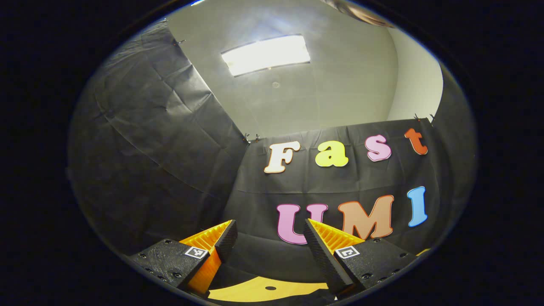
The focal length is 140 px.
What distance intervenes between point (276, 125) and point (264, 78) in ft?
3.231

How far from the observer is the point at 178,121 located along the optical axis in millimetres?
592

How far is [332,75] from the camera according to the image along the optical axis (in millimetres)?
1635

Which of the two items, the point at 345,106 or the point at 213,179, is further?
the point at 345,106

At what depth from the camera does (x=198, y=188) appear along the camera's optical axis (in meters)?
0.711

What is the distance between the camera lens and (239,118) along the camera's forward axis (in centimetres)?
227.0

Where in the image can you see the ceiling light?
[265, 54]

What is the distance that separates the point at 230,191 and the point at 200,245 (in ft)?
3.354

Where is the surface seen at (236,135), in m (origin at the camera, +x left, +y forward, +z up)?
(0.331, 1.234, 0.204)

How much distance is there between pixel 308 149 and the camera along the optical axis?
95.6cm

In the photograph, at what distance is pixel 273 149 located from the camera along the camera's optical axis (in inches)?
44.71

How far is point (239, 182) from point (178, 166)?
1.790 feet

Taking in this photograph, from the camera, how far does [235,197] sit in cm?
96.1

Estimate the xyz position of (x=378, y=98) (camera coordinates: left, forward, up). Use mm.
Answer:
(-1883, 1609, 1118)

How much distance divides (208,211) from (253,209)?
0.309 m

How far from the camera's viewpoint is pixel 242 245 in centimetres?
66.8

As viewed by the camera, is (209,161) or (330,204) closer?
(330,204)

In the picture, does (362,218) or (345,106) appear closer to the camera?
(362,218)
